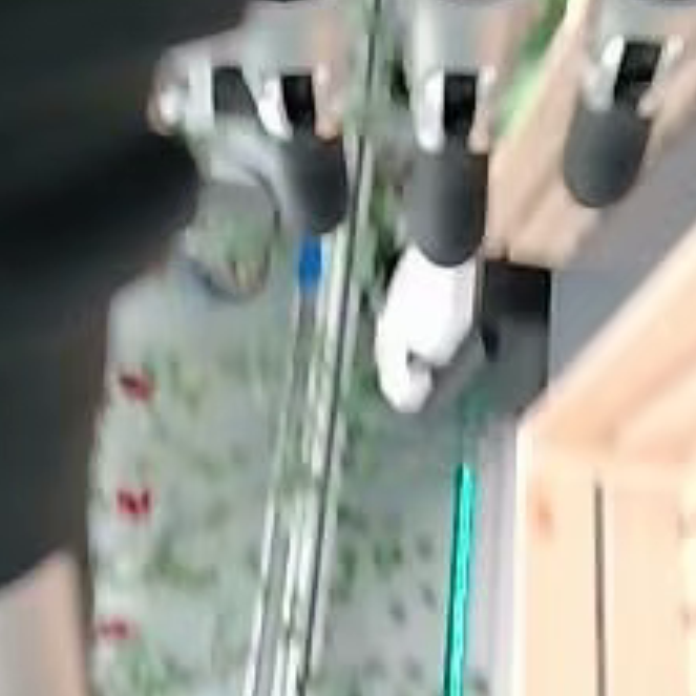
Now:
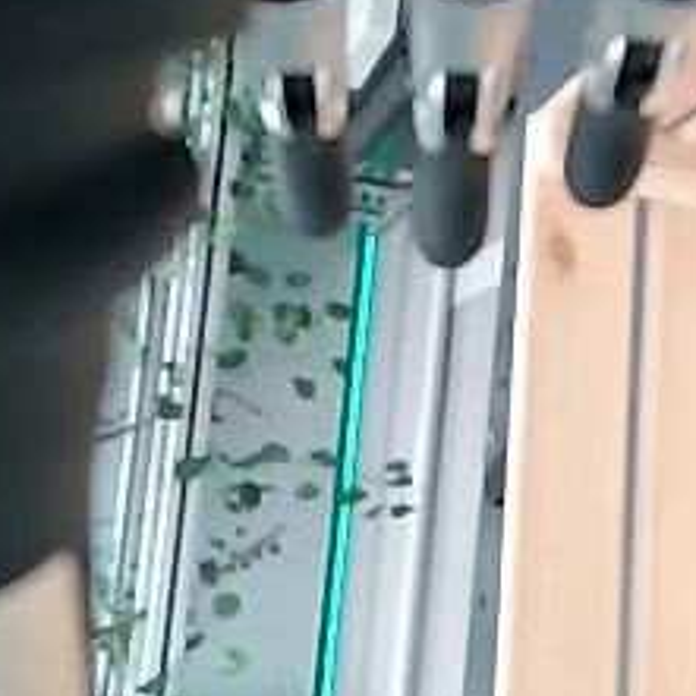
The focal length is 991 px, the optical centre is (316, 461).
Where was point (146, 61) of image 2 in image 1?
on the gripper
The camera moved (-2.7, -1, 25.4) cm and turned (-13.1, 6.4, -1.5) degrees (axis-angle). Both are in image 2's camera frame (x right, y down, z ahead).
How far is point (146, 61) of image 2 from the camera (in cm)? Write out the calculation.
Same point in image 1: it moves with the camera, so can't triangulate
Estimated depth ≈ 5.8 cm
